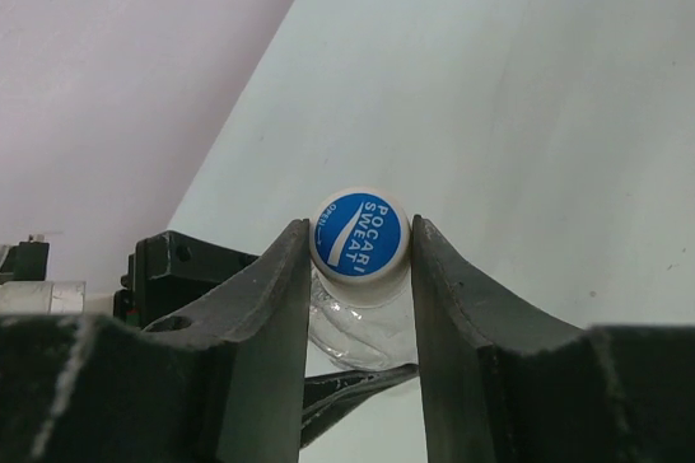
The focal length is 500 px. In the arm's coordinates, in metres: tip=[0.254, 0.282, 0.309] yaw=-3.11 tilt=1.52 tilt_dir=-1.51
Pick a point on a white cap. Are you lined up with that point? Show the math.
White cap: pixel (358, 230)
Spot straight below the gripper: (361, 232)
Error right in the image ≈ 0.005 m
Error up in the image ≈ -0.005 m
Image right, in the arm's axes = (cos(yaw), sin(yaw)) = (cos(-3.11), sin(-3.11)) = (-1.000, -0.032)
Image up, in the arm's axes = (-sin(yaw), cos(yaw)) = (0.032, -1.000)
Move = error right × image right + error up × image up = 0.005 × (-1.000, -0.032) + (-0.005) × (0.032, -1.000) = (-0.005, 0.005) m
Target = tip + move = (0.254, 0.282) + (-0.005, 0.005) = (0.249, 0.287) m
Length of the move = √((-0.005)² + 0.005²) = 0.007 m
Lined up (within 0.02 m)? 0.007 < 0.02, so yes
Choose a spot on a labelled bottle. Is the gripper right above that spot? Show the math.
Labelled bottle: pixel (362, 307)
Spot straight below the gripper: (361, 232)
Error right in the image ≈ -0.006 m
Error up in the image ≈ -0.020 m
Image right, in the arm's axes = (cos(yaw), sin(yaw)) = (cos(-3.11), sin(-3.11)) = (-1.000, -0.032)
Image up, in the arm's axes = (-sin(yaw), cos(yaw)) = (0.032, -1.000)
Move = error right × image right + error up × image up = -0.006 × (-1.000, -0.032) + (-0.020) × (0.032, -1.000) = (0.005, 0.020) m
Target = tip + move = (0.254, 0.282) + (0.005, 0.020) = (0.259, 0.302) m
Length of the move = √(0.005² + 0.020²) = 0.021 m
Lined up (within 0.02 m)? 0.021 ≥ 0.02, so no
